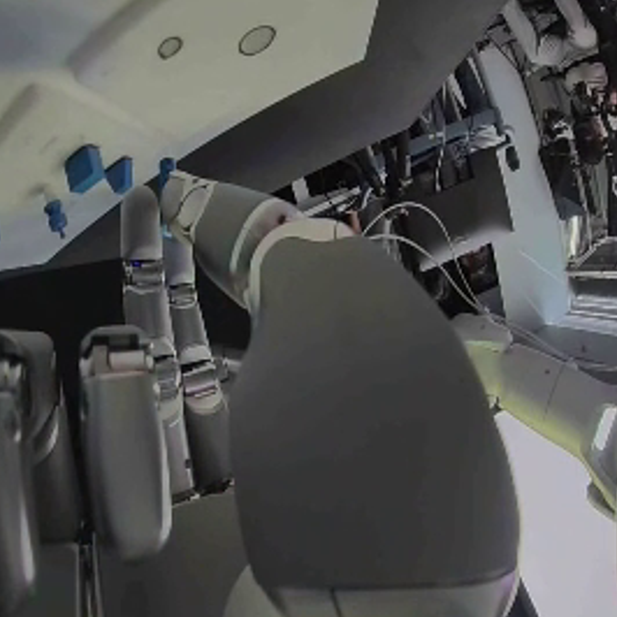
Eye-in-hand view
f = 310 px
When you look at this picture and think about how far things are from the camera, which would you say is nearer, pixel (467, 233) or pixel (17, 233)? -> Pixel (17, 233).
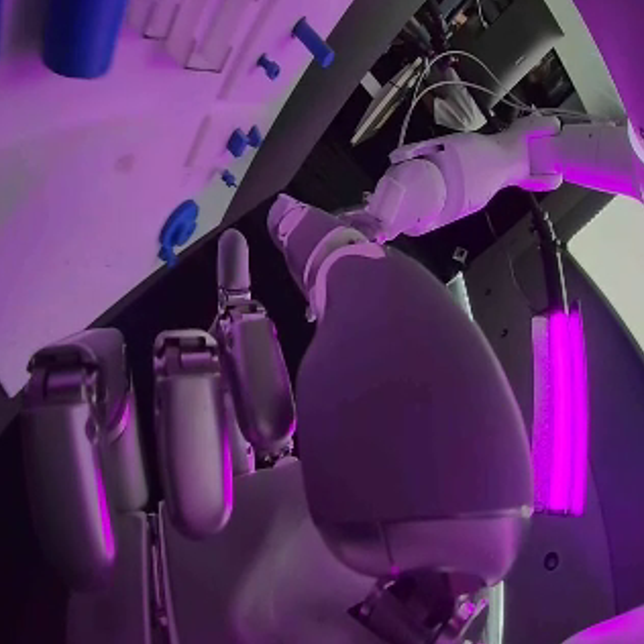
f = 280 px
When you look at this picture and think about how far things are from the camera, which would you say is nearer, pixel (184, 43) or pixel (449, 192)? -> Pixel (184, 43).
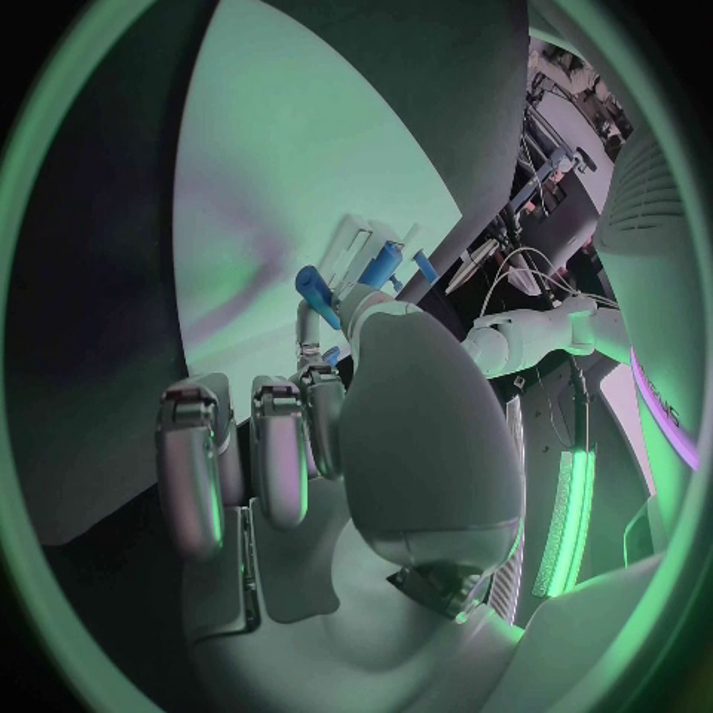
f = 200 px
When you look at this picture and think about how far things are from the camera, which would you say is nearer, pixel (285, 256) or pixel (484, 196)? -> Pixel (285, 256).
